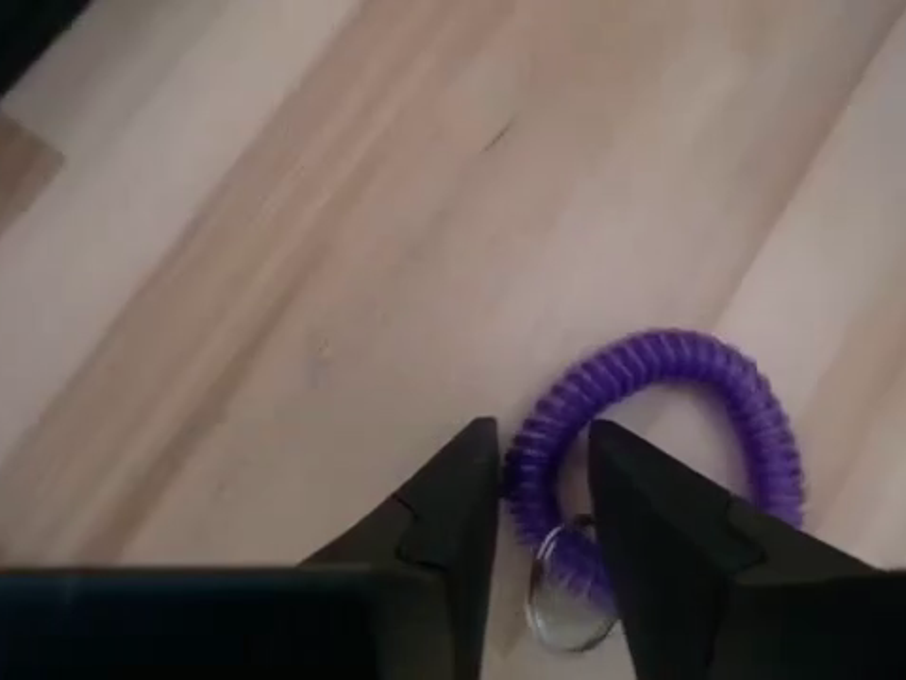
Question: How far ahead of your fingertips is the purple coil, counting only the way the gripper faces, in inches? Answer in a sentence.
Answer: The approach depth from the fingertips to the purple coil is about 0.2 inches.

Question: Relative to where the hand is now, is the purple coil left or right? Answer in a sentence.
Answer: Relative to the gripper, the purple coil is on the right.

